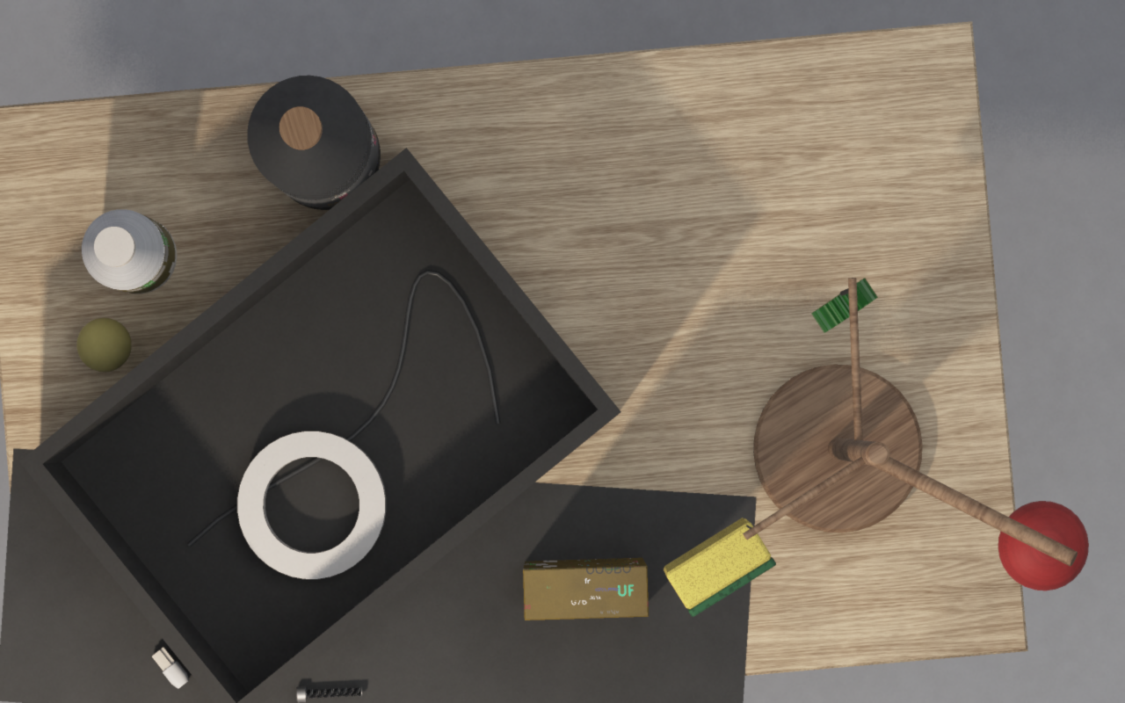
I'm curious how wide the bottle seen at (312, 141) is. Report lengths in meters. Just the number. -> 0.09
For the ball seen at (104, 344), is its width over 0.057 m? True or false? -> false
How much jaw opening does the sponge seen at (718, 567) require, in meters? Just the number. -> 0.04
What's the actual width across the box seen at (585, 589), in meters? Just the number. -> 0.04
